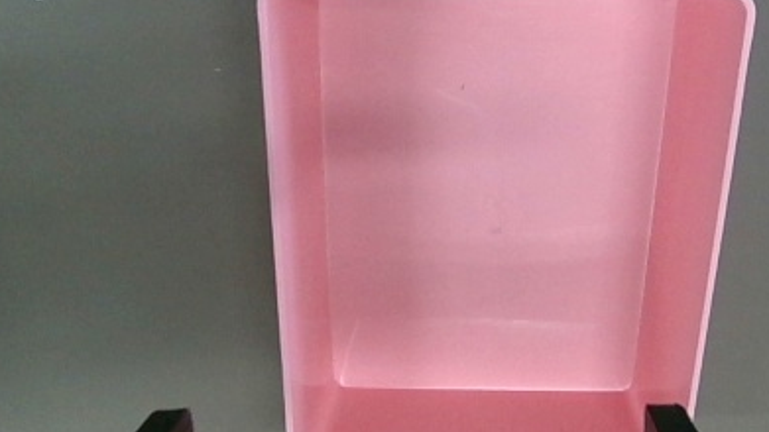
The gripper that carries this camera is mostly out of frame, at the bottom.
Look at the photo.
- Tell the distance of the fingers tips to the pink bin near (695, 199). A rough figure will do.
- 31 centimeters
